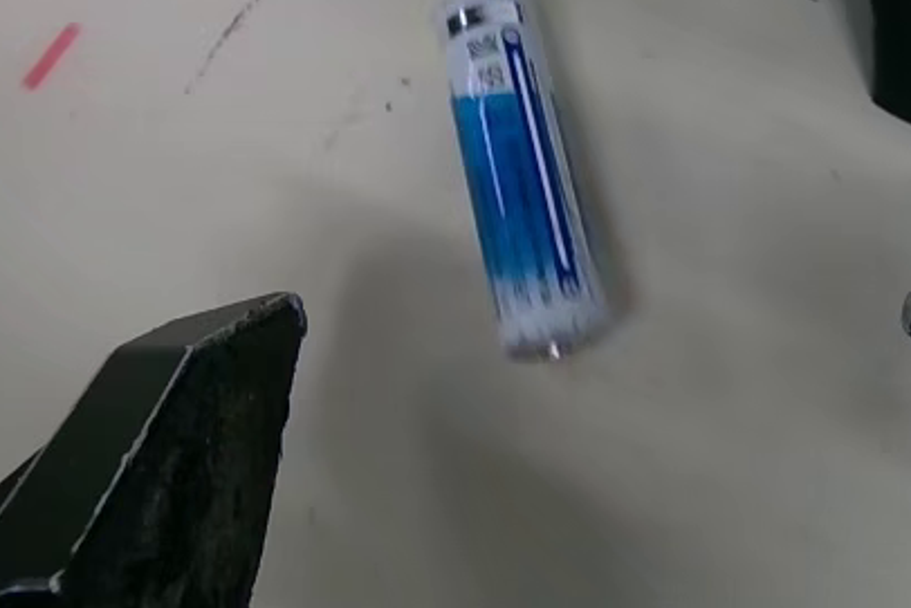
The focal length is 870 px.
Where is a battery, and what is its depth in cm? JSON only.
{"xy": [523, 169], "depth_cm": 11.7}
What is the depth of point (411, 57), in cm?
12.5
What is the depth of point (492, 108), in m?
0.120
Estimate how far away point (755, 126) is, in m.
0.120
